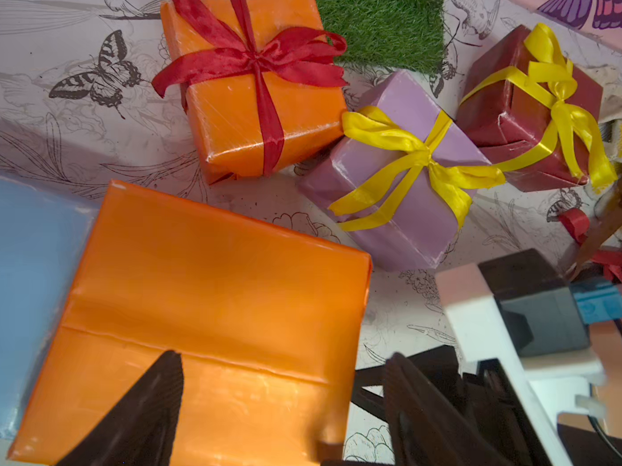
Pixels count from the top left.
Should the robot shift its gripper right or left to close the space between the gripper and the yellow bow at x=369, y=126?
Right
In this gripper-camera shot, is the orange box at x=200, y=281 positioned within 6 inches of the fingertips, measured point to point?
Yep
Going by the picture alone, is the yellow bow up or down from the lilac box at x=408, y=244? One word.
Up
